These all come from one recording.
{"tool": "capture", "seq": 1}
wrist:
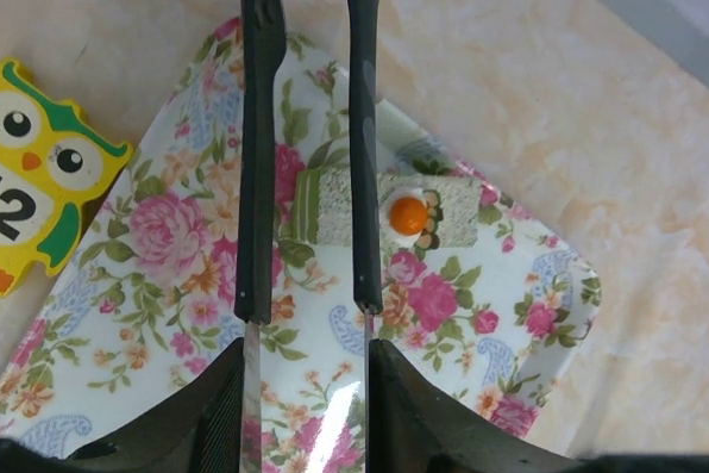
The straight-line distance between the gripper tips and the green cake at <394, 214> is 5.9cm.
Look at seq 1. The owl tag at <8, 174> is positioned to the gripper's left.
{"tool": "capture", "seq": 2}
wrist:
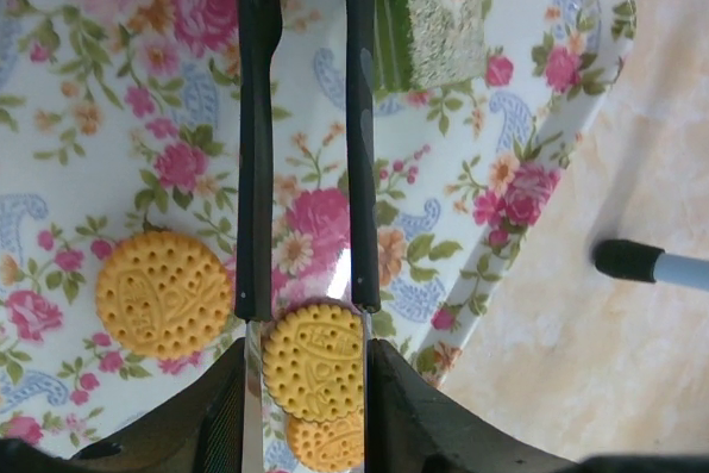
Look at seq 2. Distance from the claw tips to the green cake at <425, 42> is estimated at 10.5cm.
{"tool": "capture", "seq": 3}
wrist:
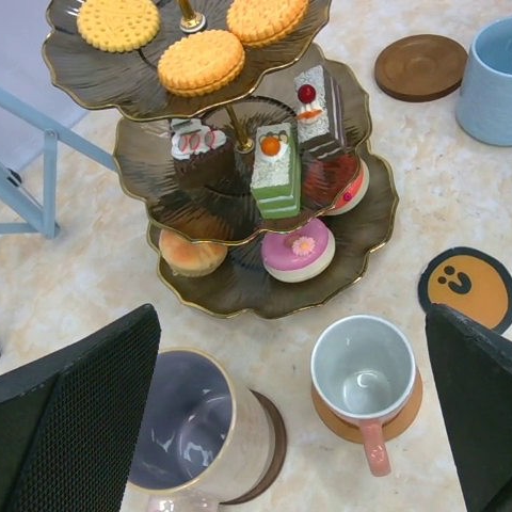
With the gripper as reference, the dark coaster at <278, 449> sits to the left.
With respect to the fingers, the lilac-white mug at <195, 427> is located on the left.
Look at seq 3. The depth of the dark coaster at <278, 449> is 36.6cm.
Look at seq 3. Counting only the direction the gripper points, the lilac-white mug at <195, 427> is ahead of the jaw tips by 5.7cm.
